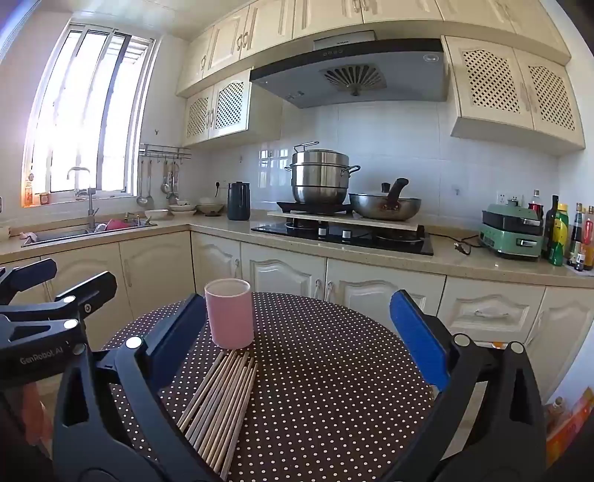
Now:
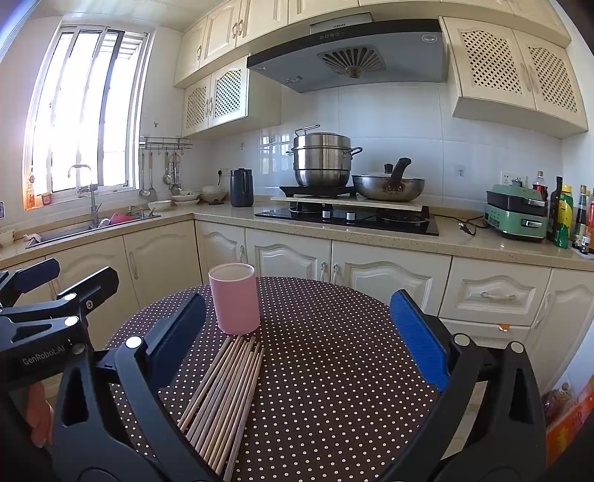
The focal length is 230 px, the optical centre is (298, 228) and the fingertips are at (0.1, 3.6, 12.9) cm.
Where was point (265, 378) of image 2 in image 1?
[258, 391]
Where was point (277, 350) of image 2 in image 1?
[270, 366]
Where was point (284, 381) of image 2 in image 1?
[277, 395]
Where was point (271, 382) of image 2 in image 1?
[264, 396]
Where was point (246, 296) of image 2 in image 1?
[241, 312]
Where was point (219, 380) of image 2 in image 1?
[213, 392]
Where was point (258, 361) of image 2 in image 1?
[252, 375]
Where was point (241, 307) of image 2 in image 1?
[235, 322]
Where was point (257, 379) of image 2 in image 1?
[250, 393]
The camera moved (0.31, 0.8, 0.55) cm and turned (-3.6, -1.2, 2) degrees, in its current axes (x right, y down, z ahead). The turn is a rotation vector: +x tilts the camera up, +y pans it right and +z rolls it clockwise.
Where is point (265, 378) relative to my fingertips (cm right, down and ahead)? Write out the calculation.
Same point in image 1: (258, 391)
Lens distortion: too large to triangulate
Estimated depth ~ 26.9 cm
Right of the camera ~ -4.7 cm
Down from the camera ~ 21.0 cm
From the fingertips = (right, down, depth) - fingertips = (-4.7, 21.0, 26.9) - (0.1, 3.6, 12.9) = (-4.8, 17.4, 14.0) cm
Between the fingers? no
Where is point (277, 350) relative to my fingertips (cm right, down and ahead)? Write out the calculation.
Same point in image 1: (270, 366)
Lens distortion: too large to triangulate
Estimated depth ~ 33.0 cm
Right of the camera ~ -3.4 cm
Down from the camera ~ 19.6 cm
From the fingertips = (right, down, depth) - fingertips = (-3.4, 19.6, 33.0) - (0.1, 3.6, 12.9) = (-3.5, 16.0, 20.1) cm
Between the fingers? no
